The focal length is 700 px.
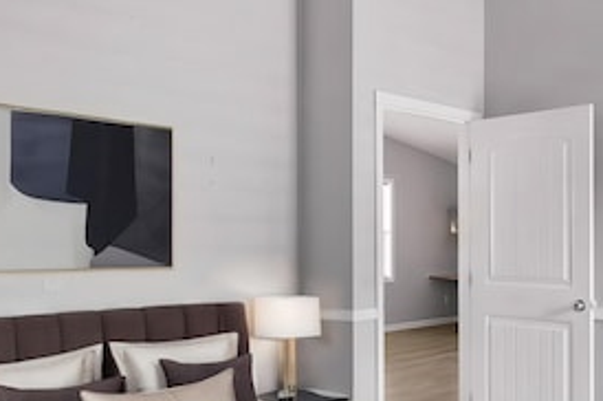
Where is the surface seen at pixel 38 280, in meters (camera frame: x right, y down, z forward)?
(-1.12, 0.36, 3.25)

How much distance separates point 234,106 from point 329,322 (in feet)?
4.22

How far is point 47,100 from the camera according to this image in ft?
10.9

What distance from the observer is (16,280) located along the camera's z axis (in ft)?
10.5

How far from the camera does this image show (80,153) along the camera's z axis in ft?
11.1

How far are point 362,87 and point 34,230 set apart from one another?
1754 mm

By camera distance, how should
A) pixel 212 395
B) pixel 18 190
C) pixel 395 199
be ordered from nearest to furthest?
pixel 212 395, pixel 18 190, pixel 395 199

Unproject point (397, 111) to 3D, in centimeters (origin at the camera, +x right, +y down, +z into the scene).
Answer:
(56, -50, 396)

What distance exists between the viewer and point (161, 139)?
360 centimetres

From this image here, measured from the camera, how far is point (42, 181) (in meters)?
3.27

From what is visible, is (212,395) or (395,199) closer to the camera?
(212,395)

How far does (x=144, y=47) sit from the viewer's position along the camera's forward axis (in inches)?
141

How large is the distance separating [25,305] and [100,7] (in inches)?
54.9

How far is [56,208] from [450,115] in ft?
7.40

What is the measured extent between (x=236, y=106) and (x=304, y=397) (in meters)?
1.59

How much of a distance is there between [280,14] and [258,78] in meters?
0.40

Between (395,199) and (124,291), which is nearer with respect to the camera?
(124,291)

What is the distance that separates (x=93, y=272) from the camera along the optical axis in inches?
134

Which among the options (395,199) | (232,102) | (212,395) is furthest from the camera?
(395,199)

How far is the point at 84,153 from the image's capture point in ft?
11.1

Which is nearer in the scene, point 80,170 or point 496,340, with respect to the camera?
point 80,170

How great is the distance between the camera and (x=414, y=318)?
31.0ft

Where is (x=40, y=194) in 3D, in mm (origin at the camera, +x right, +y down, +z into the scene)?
(-1109, -14, 3264)
